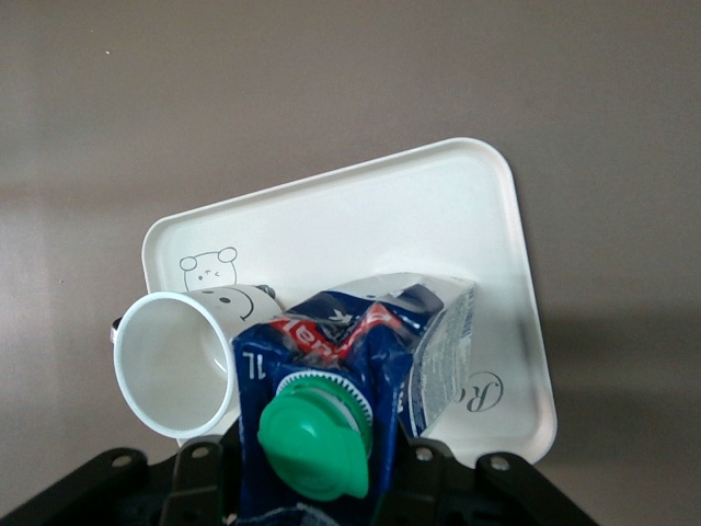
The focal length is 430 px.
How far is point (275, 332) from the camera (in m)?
0.132
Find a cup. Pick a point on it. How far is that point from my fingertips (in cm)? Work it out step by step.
Where the fingertips would meet: at (325, 419), depth ≈ 16.4 cm
Cup: at (173, 356), depth ≈ 32.6 cm
Ahead = object depth - fingertip depth = 32.6 - 16.4 = 16.2 cm
Right of the fingertips ≈ -12.8 cm
Down from the fingertips ≈ 1.1 cm
Distance = √(ahead² + right² + down²) = √(16.2² + (-12.8)² + 1.1²) = 20.7 cm
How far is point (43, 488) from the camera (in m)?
0.453
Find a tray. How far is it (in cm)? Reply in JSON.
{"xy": [432, 208], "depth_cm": 29.5}
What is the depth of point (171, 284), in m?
0.377
